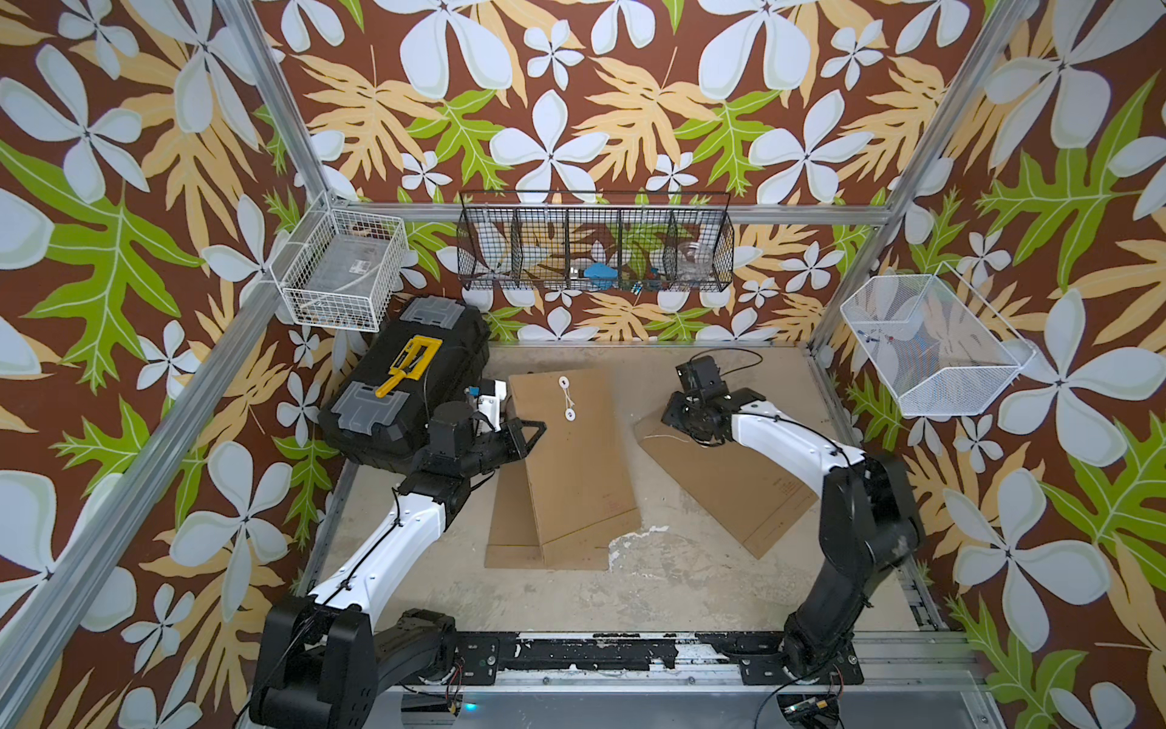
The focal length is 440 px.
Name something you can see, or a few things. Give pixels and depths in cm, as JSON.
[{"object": "black yellow toolbox", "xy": [398, 412], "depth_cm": 86.6}]
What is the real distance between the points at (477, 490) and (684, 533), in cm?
43.2
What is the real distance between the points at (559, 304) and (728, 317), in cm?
45.8
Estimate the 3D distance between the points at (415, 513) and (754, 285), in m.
0.94
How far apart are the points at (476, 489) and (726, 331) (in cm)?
84.1
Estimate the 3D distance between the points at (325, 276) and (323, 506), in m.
0.49
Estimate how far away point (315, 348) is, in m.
0.93
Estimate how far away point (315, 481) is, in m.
0.92
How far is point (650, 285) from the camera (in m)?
0.96
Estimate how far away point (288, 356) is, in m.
0.85
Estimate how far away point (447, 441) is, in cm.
62.3
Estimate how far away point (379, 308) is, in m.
0.83
